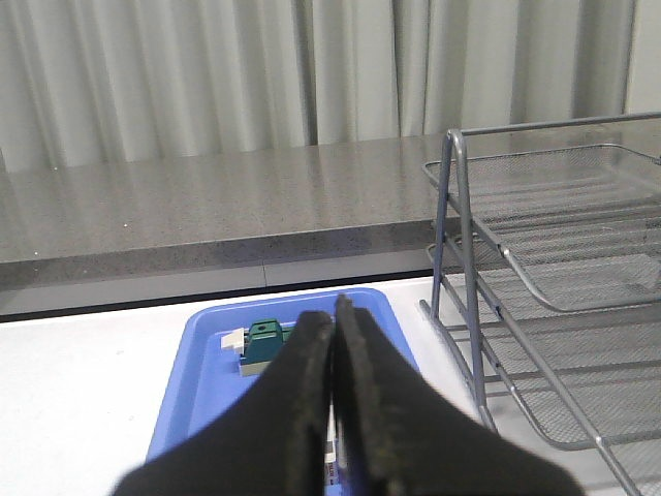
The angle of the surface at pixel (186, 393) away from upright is 27 degrees.
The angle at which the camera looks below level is 24 degrees.
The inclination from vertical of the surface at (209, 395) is 89 degrees.
